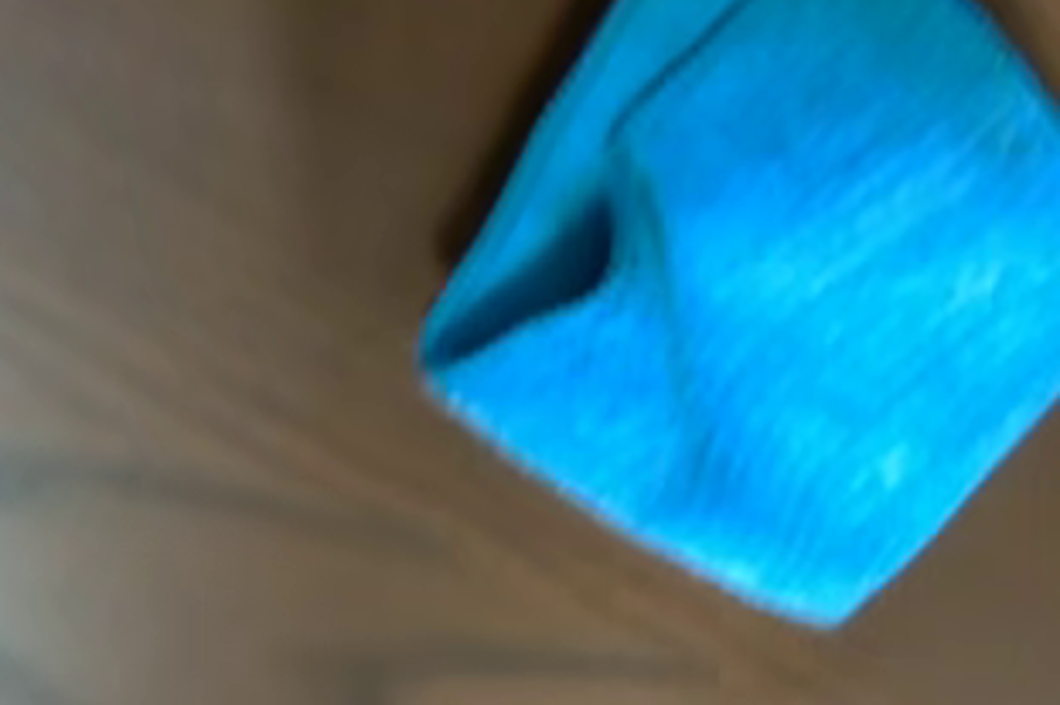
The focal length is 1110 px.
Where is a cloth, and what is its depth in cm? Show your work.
Pixel: (809, 263)
Endpoints: (604, 517), (975, 7)
Span in the image = √((975 - 604)² + (517 - 7)²) = 631 px
Actual span ≈ 12.3 cm
Depth = focal length × actual span / span in the image = 1110 × 12.3 / 631 = 21.6 cm
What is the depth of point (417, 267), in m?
0.24
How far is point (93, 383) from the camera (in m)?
0.22
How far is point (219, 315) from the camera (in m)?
0.23
